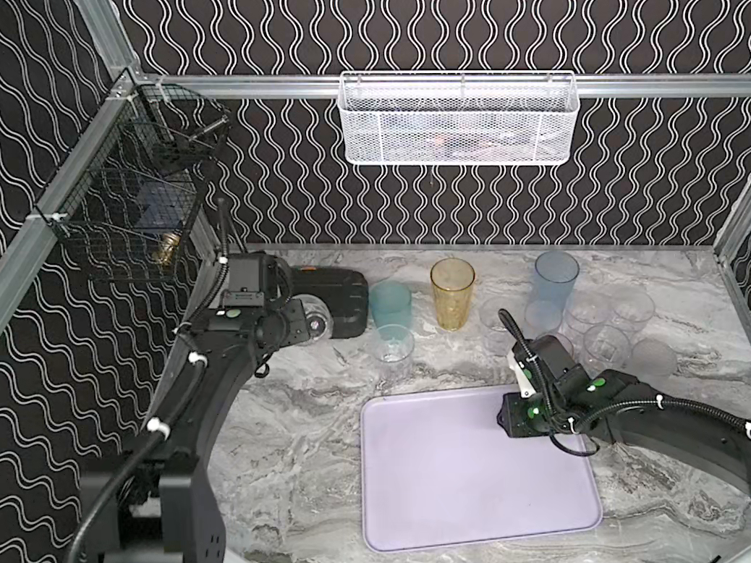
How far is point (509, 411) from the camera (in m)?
0.79
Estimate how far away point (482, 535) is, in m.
0.83
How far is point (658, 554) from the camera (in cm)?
82.4
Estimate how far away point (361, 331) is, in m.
1.06
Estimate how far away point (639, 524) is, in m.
0.85
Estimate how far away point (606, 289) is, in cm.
116.3
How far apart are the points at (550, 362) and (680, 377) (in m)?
0.46
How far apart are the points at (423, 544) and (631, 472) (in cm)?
36.7
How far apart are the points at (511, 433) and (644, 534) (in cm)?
28.3
